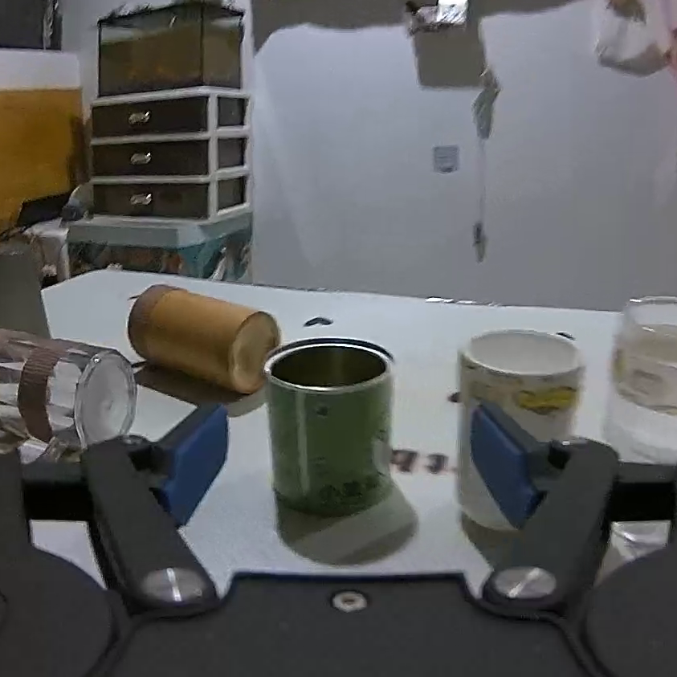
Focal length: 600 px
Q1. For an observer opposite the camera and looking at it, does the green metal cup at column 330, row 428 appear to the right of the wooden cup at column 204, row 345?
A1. no

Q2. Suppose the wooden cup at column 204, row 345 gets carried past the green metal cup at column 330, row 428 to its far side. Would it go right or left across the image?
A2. right

